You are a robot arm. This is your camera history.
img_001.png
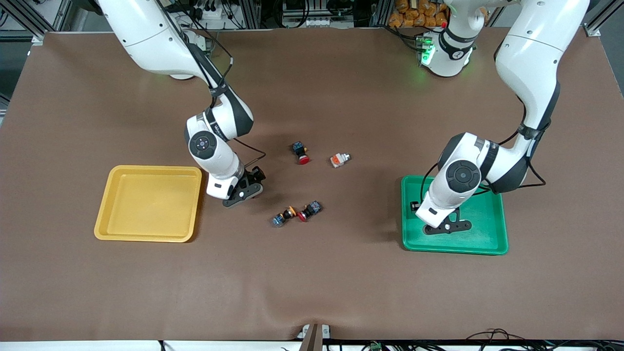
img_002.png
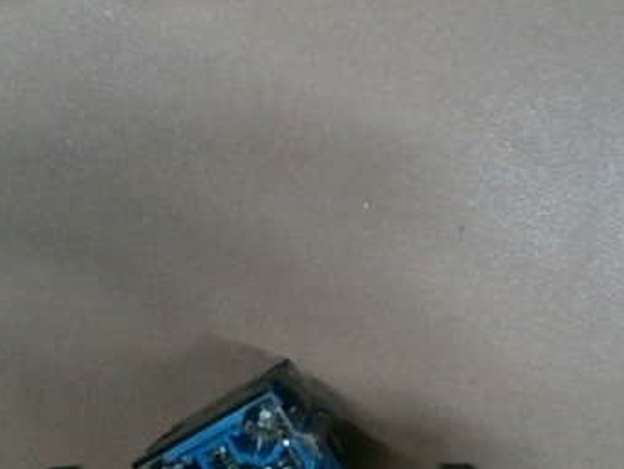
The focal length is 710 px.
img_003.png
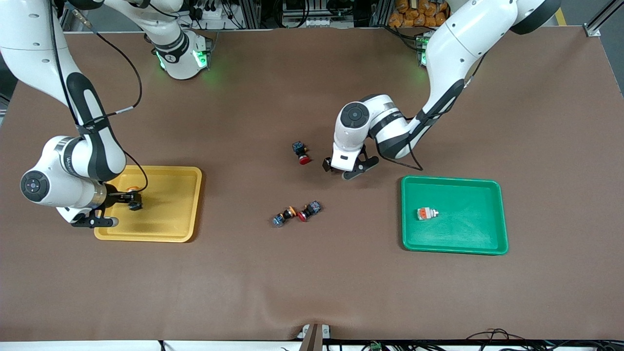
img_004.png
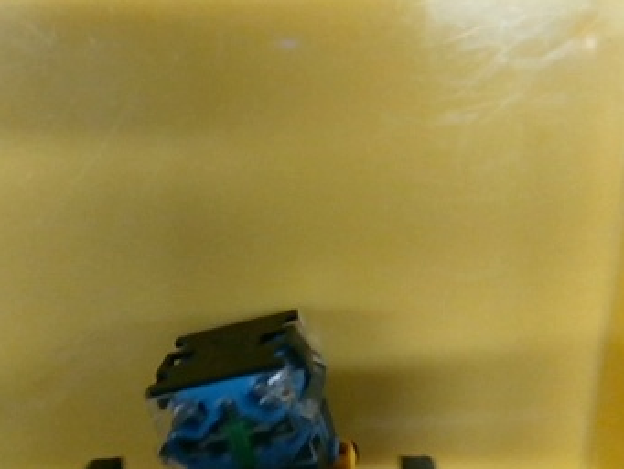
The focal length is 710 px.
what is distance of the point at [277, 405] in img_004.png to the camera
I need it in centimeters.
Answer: 14.9 centimeters
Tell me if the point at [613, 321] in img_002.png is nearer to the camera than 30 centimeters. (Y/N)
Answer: Y
